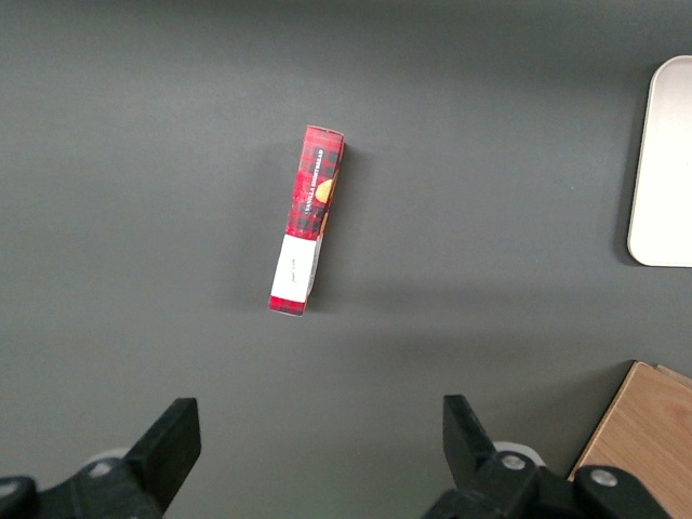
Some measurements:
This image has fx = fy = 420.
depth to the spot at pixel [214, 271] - 55 centimetres
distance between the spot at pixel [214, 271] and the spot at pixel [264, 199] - 12 centimetres
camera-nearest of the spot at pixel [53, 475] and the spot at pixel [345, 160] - the spot at pixel [345, 160]
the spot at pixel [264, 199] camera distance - 54 centimetres
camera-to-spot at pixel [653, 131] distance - 53 centimetres
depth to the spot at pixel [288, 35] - 50 centimetres
